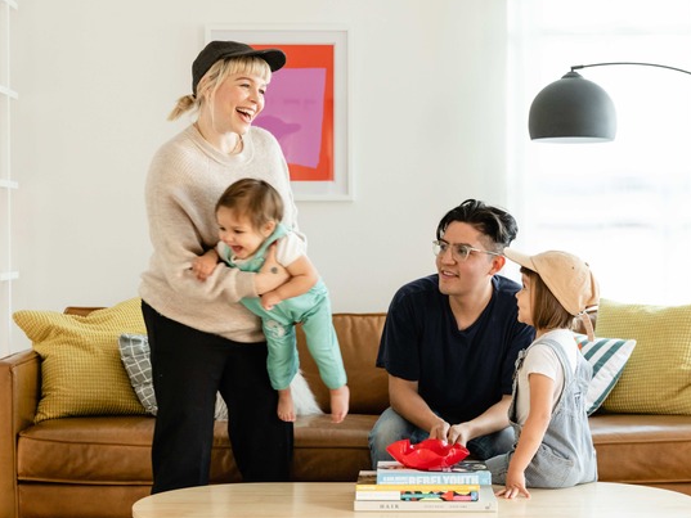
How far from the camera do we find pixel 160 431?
2567 mm

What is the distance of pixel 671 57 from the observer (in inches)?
159

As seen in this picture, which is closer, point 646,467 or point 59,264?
point 646,467

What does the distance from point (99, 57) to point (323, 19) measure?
0.86m

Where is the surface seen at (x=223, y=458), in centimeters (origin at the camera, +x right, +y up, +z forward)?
(-35, -58, 315)

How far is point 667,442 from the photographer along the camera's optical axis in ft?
10.3

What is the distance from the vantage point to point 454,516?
2168 mm

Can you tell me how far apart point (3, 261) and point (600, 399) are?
7.31ft

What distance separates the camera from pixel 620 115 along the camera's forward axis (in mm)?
4048

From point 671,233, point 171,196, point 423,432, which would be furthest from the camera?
point 671,233

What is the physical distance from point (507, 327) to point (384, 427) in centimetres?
44

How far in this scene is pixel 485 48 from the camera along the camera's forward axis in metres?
4.12

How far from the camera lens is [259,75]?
252 centimetres

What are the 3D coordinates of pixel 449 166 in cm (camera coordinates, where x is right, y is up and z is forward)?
(40, 36, 414)

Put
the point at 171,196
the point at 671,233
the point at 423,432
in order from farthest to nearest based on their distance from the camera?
the point at 671,233
the point at 423,432
the point at 171,196

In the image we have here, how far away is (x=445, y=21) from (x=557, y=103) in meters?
0.77

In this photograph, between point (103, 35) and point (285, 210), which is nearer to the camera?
point (285, 210)

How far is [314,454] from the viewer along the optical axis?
10.4 feet

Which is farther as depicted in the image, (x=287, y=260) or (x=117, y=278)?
(x=117, y=278)

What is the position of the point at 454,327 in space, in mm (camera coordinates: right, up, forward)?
(302, -188, 2973)

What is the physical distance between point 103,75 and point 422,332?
6.06 feet

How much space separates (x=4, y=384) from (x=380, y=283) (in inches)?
59.5

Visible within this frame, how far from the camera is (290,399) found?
8.54ft
